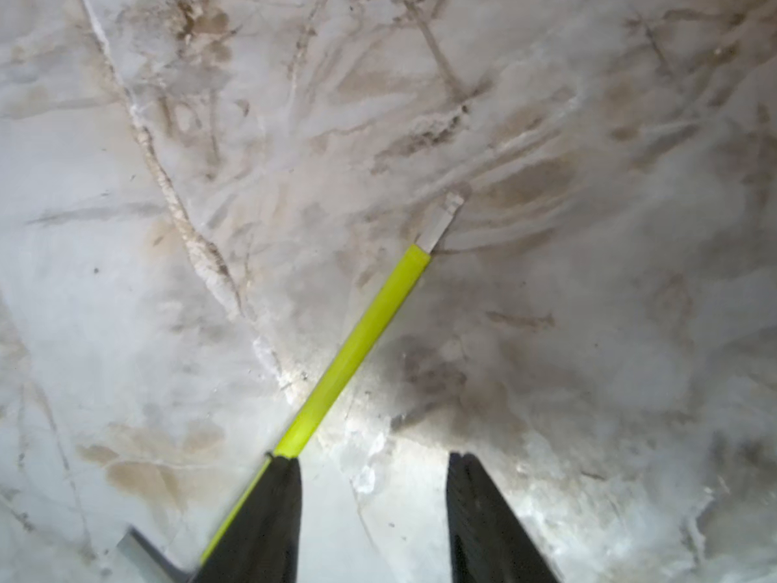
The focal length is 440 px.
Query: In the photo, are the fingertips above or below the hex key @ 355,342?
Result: Below.
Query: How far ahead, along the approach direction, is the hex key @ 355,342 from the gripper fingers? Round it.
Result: 4 cm.
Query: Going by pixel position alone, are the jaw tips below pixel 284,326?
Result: Yes.
